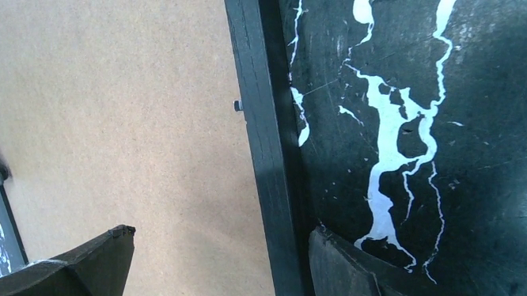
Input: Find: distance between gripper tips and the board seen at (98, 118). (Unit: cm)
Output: 11.6 cm.
